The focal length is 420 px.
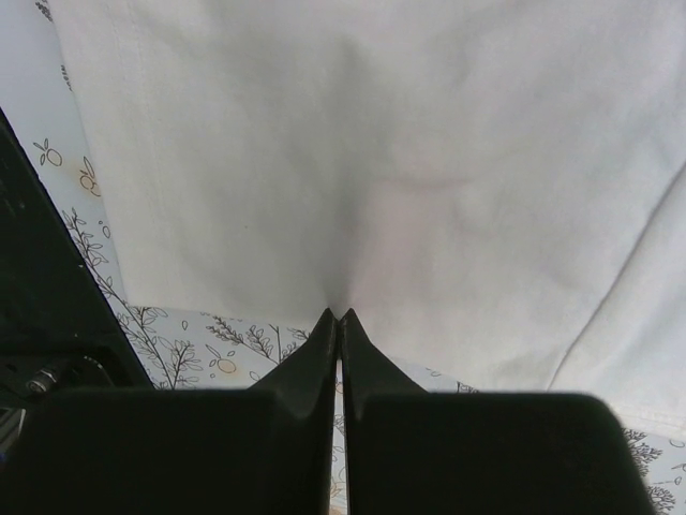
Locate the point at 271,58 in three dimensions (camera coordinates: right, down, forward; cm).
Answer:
(-2.0, -5.7, 11.6)

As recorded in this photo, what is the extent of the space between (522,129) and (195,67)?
0.313ft

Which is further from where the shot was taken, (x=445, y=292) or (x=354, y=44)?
(x=445, y=292)

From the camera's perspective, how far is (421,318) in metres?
0.159

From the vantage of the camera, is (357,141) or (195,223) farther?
(195,223)

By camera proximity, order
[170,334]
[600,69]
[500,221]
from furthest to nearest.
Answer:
[170,334], [500,221], [600,69]

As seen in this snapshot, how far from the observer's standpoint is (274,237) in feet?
0.493

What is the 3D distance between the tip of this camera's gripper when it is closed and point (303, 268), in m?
0.022

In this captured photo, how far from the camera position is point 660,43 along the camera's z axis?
101 millimetres

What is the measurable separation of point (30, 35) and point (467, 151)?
0.134 m

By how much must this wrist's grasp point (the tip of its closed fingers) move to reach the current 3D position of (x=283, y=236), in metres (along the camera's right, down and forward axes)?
(-0.020, -0.028, 0.000)

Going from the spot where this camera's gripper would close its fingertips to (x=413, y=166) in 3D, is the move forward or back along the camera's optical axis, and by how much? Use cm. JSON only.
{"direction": "back", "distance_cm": 2.2}

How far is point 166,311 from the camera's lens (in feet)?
0.594

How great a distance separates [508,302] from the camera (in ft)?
0.489

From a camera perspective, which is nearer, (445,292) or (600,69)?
(600,69)

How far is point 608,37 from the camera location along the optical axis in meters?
0.102

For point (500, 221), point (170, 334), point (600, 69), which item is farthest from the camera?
point (170, 334)

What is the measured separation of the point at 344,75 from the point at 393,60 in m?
0.014

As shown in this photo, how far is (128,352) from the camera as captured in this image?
7.95 inches

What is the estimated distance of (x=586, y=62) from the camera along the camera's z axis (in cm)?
10.6

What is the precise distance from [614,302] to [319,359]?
10.9cm

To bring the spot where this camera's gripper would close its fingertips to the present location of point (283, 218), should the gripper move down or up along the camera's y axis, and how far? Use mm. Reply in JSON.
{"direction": "up", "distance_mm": 34}

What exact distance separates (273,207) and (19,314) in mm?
147

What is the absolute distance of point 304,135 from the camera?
128 millimetres

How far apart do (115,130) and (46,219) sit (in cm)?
5.6

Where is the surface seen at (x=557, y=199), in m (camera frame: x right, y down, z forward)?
(0.065, -0.019, 0.127)

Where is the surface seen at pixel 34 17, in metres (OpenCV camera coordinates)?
(-0.089, -0.071, 0.121)
